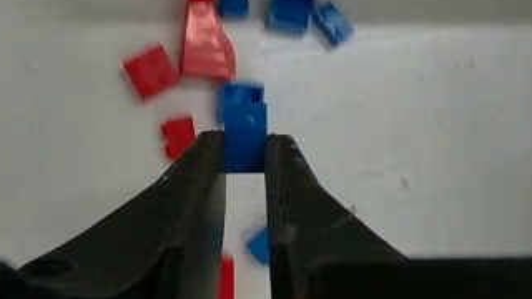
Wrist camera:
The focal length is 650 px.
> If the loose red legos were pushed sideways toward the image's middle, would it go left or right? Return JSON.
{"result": "right"}
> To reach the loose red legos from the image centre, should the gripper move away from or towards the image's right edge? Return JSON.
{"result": "away from"}
